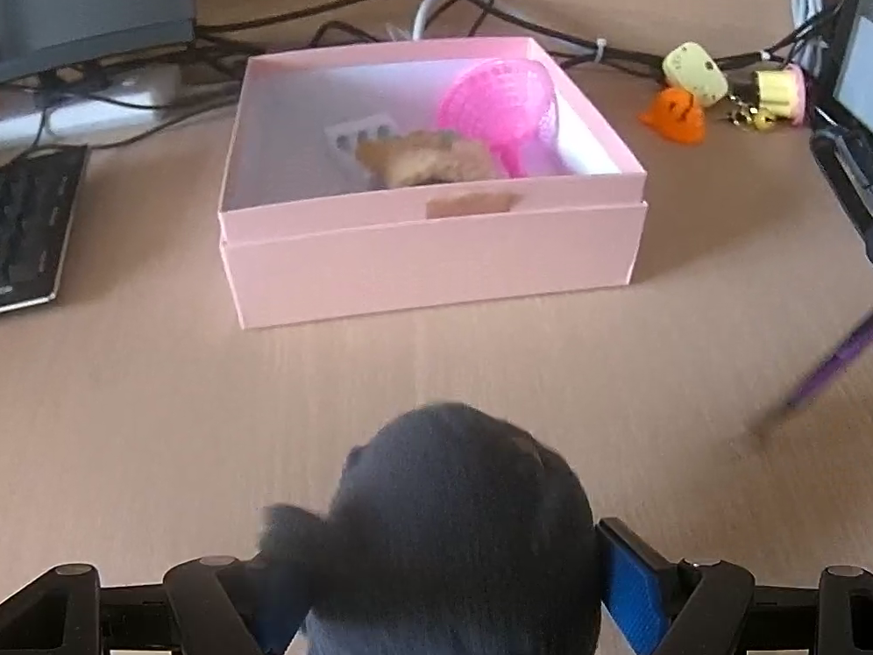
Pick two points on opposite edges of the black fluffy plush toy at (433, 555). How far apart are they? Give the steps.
True size ≈ 6.4 cm
Endpoints: (258, 555), (602, 555)
Size in the image = 602 - 258 = 344 px
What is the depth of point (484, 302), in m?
0.325
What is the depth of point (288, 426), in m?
0.271
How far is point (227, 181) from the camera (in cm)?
28.0
